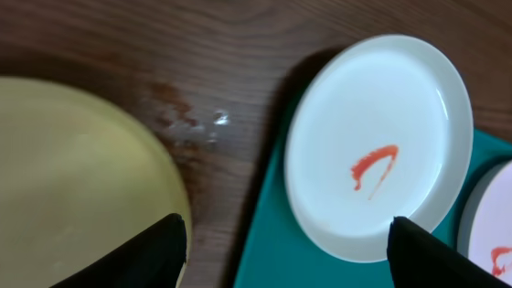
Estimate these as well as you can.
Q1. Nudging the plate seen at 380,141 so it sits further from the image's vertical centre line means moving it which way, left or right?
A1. right

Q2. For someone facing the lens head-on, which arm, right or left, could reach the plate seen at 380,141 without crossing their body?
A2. left

